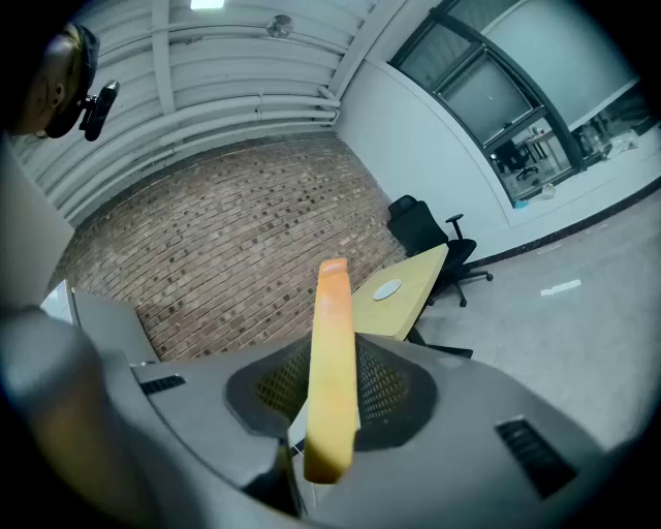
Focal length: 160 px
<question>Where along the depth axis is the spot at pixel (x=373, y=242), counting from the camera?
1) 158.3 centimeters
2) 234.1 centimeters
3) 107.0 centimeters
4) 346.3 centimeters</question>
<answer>1</answer>
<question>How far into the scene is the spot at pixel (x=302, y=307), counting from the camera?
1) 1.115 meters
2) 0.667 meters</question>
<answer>1</answer>
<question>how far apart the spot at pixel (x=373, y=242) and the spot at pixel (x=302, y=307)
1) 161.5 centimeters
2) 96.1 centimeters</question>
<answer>2</answer>
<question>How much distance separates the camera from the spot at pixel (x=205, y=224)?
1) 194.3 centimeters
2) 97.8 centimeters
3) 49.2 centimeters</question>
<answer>2</answer>
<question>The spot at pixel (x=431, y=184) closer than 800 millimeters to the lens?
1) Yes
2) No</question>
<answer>2</answer>
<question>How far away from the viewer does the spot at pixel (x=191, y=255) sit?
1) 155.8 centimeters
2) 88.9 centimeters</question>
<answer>2</answer>
